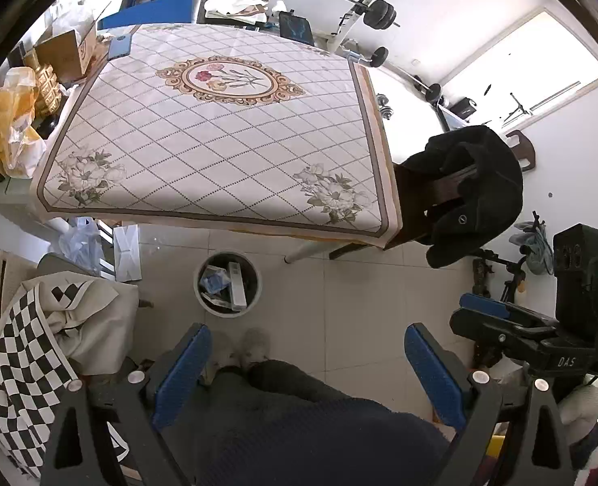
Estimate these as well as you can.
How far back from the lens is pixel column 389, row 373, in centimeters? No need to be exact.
126 cm
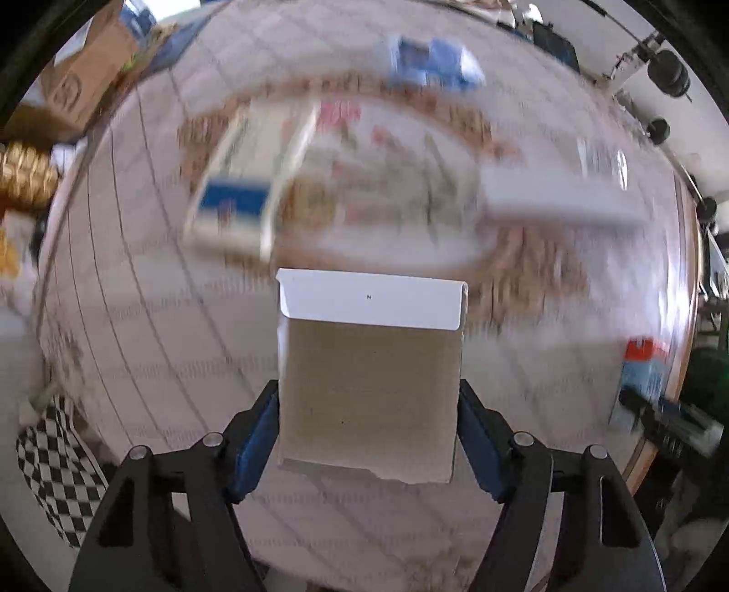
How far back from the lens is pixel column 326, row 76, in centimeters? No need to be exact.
20 cm
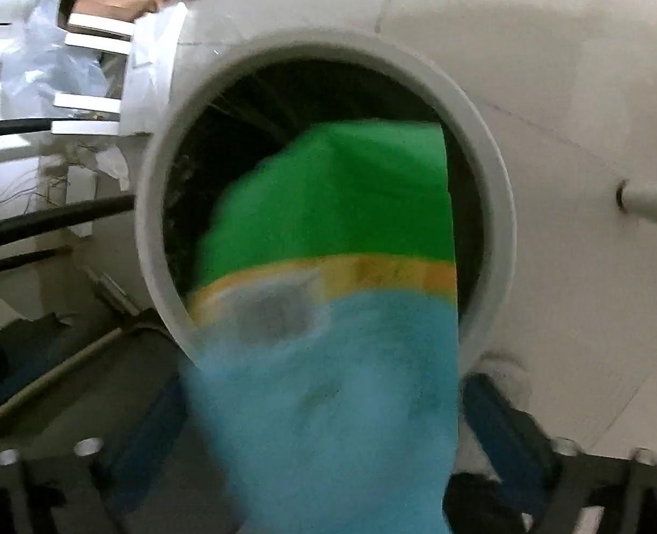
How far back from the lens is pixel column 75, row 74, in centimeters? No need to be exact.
43 cm
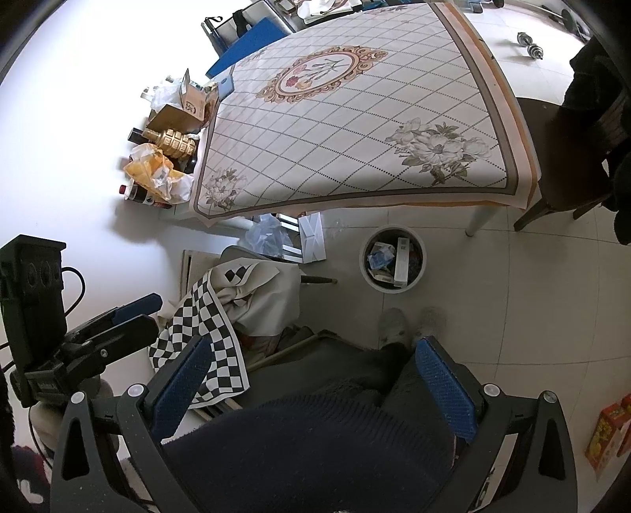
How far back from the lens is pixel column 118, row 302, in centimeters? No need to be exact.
69 cm
